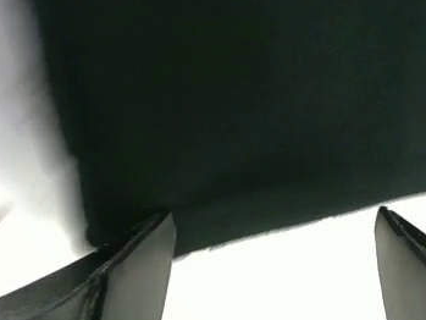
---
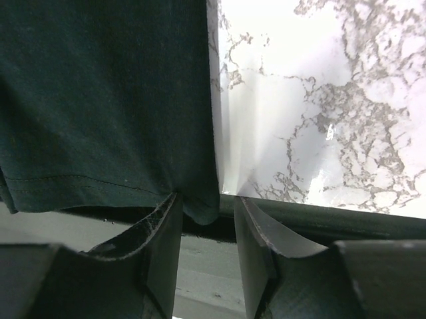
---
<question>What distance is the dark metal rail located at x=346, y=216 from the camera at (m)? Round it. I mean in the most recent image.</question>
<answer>Approximately 0.13 metres.</answer>
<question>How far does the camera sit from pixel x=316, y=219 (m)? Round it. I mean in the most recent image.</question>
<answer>Close to 0.13 metres.</answer>
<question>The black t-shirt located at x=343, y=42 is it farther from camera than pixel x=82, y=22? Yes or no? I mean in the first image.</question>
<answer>yes</answer>
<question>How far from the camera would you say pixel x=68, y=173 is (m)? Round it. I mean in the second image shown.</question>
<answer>Somewhere near 0.15 metres.</answer>
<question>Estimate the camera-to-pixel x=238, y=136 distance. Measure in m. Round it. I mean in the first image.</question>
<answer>About 0.16 metres.</answer>
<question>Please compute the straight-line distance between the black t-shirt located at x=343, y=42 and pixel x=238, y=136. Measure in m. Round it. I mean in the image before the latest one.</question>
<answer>It comes to 0.05 metres.</answer>
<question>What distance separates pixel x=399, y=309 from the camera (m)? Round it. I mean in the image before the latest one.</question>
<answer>I'd say 0.11 metres.</answer>
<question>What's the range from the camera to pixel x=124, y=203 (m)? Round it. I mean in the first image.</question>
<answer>Its depth is about 0.16 metres.</answer>
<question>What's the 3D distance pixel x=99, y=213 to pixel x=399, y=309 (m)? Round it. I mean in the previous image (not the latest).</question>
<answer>Somewhere around 0.10 metres.</answer>
